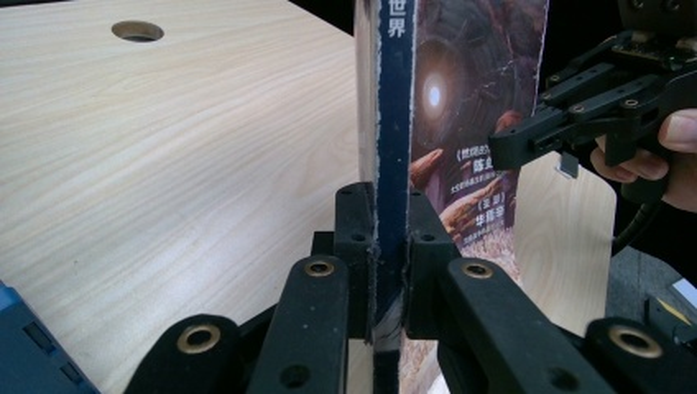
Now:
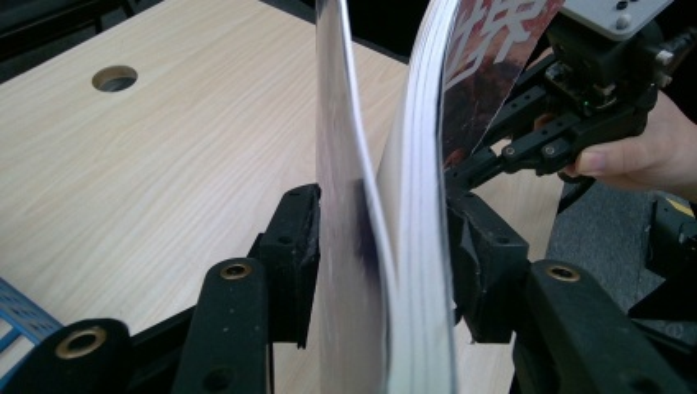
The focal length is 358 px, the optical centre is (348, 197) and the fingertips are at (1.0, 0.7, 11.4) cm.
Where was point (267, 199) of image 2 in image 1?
[289, 174]
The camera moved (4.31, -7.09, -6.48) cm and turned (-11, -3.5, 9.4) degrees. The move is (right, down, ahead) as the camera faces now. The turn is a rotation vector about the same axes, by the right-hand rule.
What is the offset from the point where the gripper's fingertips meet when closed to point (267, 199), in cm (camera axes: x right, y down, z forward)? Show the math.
Match in image 1: (289, 174)
Lens distortion: small
With the camera's turn undone = (289, 174) rotated by (11, 3.5, -9.4) degrees = (301, 113)
Parallax in y = 113 − 199 = -86 px
Pixels from centre = 113 − 197 = -84 px
Depth = (focal length × move down − pixels from centre × move ahead) / parallax = (358 × (-7.09) − (-84) × (-6.48)) / (-86) = (-2538.22 − 544.32) / (-86) = -3082.54 / (-86) = 35.8 cm
Right of the camera = (x − centre x) × depth / focal length = (267 − 348) × 35.8 / 358 = -8.1 cm
Down from the camera = (y − centre y) × depth / focal length = (199 − 197) × 35.8 / 358 = 0.2 cm
From the fingertips = (right, down, depth) − fingertips = (-8.1, 0.2, 35.8) − (1.0, 0.7, 11.4) = (-9.1, -0.5, 24.4) cm
Is that point where the fingertips would close? no
